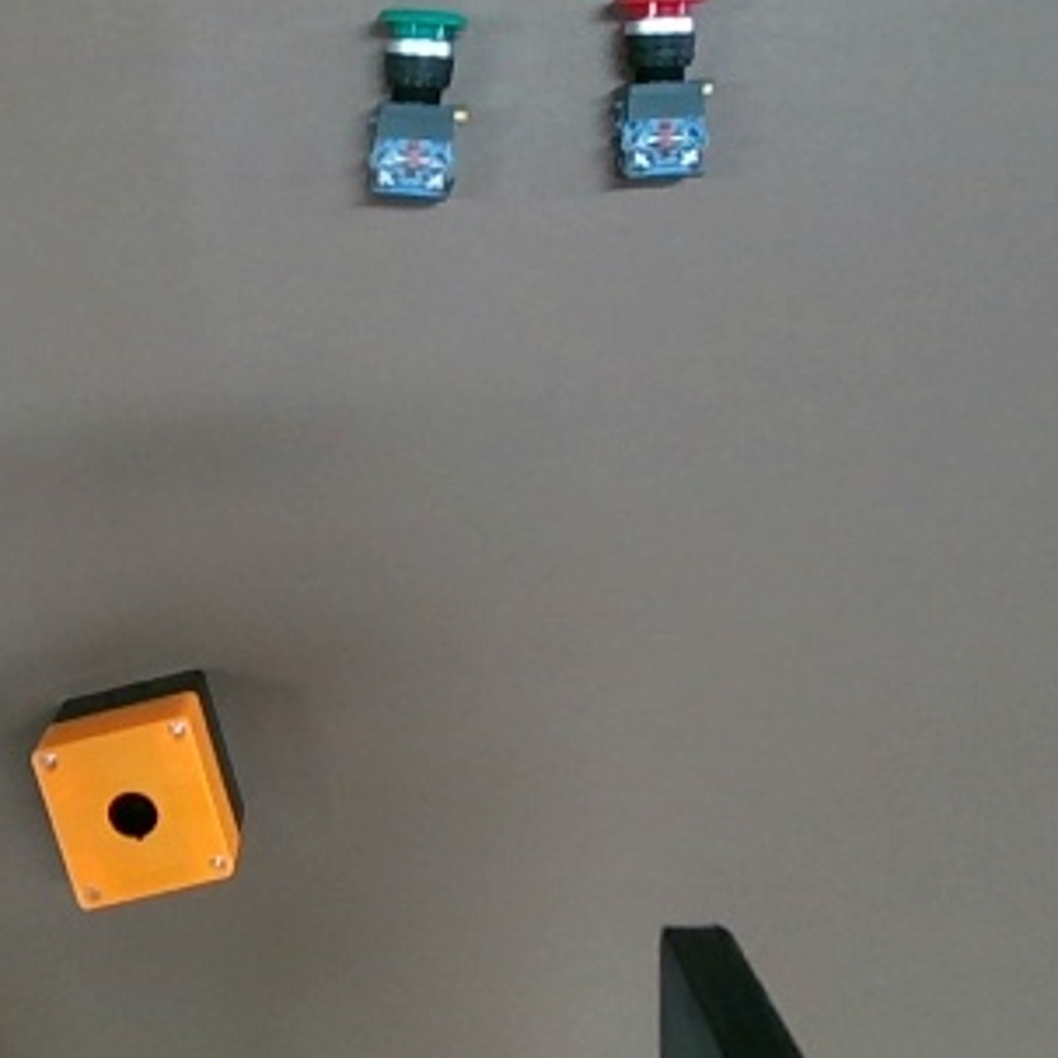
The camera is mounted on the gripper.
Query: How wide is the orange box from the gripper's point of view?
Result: 0.080 m
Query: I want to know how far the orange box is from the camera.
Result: 0.591 m
